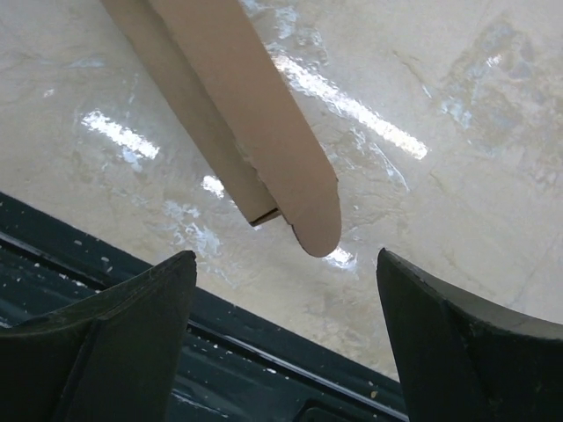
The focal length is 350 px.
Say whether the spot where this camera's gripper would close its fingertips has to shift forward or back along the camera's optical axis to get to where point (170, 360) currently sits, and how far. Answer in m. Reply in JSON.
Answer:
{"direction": "back", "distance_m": 0.031}

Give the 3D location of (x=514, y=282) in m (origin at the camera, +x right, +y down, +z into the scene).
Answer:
(0.202, 0.059, 0.307)

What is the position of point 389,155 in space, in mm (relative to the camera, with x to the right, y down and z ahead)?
(79, -48, 270)

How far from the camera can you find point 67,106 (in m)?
0.248

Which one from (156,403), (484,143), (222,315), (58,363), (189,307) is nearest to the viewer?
(58,363)

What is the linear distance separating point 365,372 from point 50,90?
0.350 metres

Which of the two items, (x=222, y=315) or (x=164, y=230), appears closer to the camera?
(x=164, y=230)

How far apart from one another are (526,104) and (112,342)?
1.028ft

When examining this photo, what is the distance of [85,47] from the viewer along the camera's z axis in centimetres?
23.8

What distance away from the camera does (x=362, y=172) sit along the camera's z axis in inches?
10.73

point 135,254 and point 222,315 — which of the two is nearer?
point 135,254

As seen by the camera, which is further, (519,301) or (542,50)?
(519,301)

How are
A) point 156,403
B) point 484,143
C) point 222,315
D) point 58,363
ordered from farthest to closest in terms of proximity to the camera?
1. point 222,315
2. point 484,143
3. point 156,403
4. point 58,363

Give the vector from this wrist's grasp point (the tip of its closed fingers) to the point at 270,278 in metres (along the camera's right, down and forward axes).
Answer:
(-0.014, 0.034, 0.144)

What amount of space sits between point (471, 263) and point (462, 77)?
154 mm

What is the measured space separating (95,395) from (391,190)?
0.809 feet

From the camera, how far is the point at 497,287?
307 mm

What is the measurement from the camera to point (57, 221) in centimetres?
27.1

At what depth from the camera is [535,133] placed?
0.271 metres

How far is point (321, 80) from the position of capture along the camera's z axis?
25.2 cm

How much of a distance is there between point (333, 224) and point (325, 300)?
13.5 centimetres

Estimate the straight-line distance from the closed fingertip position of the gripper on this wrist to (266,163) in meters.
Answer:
0.047

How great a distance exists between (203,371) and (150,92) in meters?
0.238

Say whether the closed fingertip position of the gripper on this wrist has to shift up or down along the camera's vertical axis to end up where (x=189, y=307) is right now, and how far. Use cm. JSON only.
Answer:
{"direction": "down", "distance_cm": 1.9}

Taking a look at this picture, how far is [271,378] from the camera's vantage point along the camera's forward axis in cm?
31.7

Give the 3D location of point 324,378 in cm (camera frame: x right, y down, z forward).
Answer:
(3.4, 15.3, 32.5)

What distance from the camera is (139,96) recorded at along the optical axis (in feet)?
0.816
